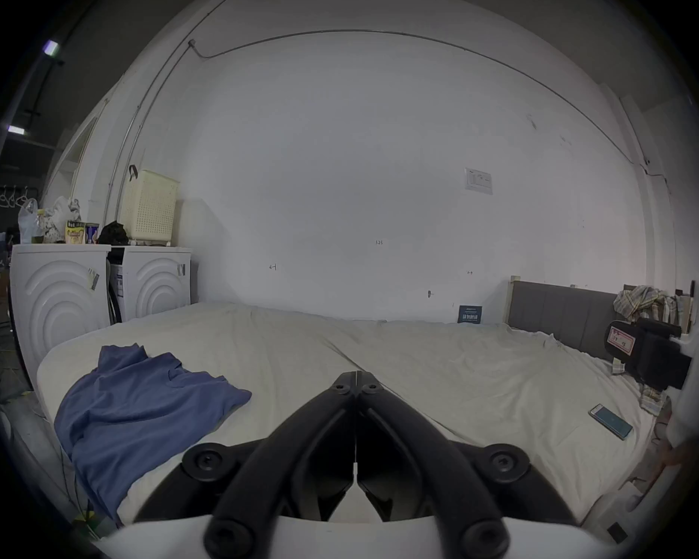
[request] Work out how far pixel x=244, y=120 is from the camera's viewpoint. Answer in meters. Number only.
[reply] 1.22
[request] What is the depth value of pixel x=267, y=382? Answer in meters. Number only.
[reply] 0.46
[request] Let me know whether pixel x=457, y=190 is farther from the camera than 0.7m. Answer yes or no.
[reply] Yes.
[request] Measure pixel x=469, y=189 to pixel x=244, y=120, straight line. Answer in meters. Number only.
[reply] 1.74
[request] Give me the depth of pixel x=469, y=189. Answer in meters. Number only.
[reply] 1.19
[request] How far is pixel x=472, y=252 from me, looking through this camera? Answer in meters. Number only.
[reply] 1.22
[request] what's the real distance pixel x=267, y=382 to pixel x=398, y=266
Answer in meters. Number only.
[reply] 0.99
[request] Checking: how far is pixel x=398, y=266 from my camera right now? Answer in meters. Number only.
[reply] 1.25
